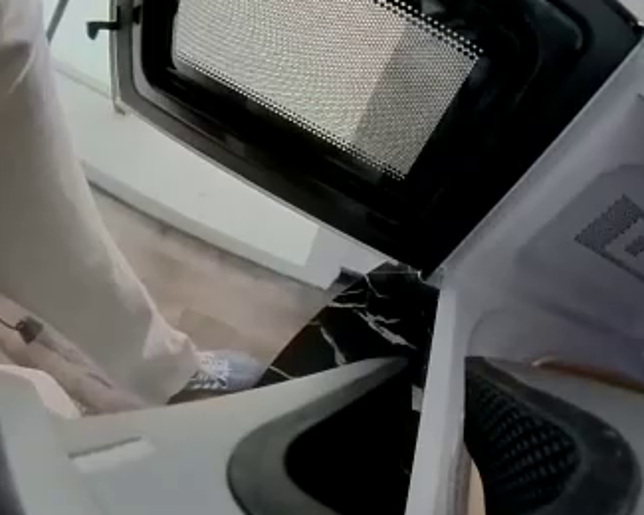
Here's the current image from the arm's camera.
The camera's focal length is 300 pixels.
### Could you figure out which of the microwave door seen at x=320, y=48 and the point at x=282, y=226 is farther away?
The point at x=282, y=226.

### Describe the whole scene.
A gripper with dark, textured pads is right by an open microwave, with part of a black surface with white veins visible below the door. On the left, someone in pale trousers is standing on a wood-look floor.

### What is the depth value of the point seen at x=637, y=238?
15.6 centimetres.

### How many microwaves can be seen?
Just one.

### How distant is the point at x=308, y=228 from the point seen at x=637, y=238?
78.8 centimetres.

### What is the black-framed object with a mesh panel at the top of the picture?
It is the open door of a microwave.

